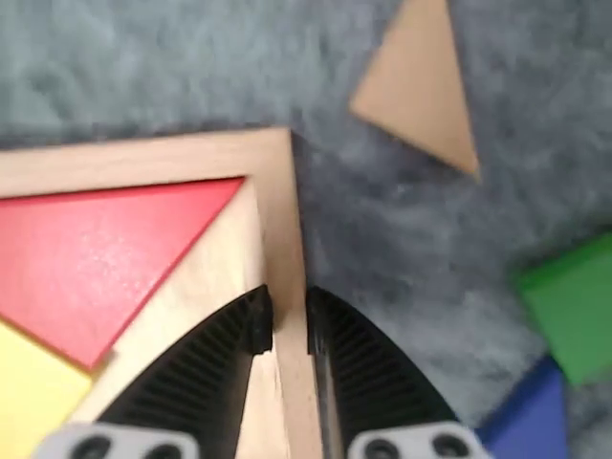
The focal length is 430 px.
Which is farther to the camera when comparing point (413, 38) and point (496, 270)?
point (496, 270)

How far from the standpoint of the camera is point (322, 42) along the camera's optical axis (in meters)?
0.099

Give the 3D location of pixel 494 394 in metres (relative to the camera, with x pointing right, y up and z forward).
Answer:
(0.057, -0.050, 0.128)

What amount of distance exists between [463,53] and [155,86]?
0.072m

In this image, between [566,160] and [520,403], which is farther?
[520,403]

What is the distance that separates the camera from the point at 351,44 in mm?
99

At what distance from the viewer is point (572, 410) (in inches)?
5.06

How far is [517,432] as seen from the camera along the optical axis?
0.414 ft

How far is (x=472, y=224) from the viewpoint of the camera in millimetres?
110

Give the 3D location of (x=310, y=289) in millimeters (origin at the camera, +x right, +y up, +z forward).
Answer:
(3, -17, 116)

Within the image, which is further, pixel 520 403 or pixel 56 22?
pixel 520 403

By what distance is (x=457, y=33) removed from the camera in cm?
9.6

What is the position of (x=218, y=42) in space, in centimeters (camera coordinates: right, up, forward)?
(-1.9, 4.2, 10.1)

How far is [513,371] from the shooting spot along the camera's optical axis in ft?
0.411

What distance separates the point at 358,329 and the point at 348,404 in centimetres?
2.2

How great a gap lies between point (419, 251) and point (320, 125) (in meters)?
0.042

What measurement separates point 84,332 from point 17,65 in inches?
2.94

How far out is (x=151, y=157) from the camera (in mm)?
107

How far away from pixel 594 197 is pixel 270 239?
0.264ft

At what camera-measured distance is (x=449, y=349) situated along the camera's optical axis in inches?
4.87

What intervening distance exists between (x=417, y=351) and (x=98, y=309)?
3.65 inches
